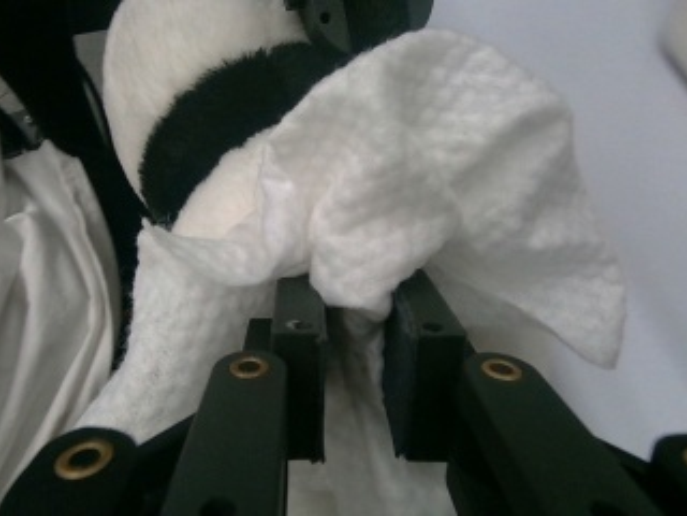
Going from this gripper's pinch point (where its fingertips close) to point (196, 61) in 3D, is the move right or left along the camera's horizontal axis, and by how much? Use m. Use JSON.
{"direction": "left", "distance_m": 0.047}

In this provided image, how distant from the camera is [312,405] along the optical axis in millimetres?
78

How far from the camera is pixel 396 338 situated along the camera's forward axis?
0.283 feet

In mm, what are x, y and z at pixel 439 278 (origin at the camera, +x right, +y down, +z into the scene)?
(22, 5, 112)

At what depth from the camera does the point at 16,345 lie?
0.893ft

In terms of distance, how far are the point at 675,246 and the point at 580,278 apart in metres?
0.17

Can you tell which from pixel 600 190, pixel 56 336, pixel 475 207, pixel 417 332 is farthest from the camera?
pixel 56 336

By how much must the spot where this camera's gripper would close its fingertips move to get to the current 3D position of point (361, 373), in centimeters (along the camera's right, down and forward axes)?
(0.5, 1.8, -1.4)

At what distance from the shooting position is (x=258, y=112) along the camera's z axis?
152 millimetres

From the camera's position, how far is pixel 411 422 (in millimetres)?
79

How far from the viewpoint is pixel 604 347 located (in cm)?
11.0

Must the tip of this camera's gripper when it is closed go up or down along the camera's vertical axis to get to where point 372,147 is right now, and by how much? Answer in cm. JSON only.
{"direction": "up", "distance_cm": 2.7}

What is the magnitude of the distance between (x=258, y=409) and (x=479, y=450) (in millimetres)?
31

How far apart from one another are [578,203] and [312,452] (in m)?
0.08

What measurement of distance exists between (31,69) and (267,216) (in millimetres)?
488

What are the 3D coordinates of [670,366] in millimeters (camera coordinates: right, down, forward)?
(138, 46, 210)

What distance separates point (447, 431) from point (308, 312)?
0.03 meters

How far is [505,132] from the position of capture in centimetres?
9.2

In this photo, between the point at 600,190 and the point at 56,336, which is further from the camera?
the point at 56,336

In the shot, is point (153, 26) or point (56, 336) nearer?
point (153, 26)

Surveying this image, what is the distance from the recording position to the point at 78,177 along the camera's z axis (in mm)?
366

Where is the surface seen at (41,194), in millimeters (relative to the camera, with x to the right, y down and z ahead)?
(-233, -49, 339)

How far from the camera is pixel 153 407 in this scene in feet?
0.29

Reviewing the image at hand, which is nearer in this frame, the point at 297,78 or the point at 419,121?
the point at 419,121

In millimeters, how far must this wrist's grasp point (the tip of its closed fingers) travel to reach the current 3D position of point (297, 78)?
75

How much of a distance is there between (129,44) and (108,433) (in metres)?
0.15

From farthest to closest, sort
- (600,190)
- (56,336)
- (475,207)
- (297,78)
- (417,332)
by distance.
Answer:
(56,336) → (600,190) → (297,78) → (475,207) → (417,332)
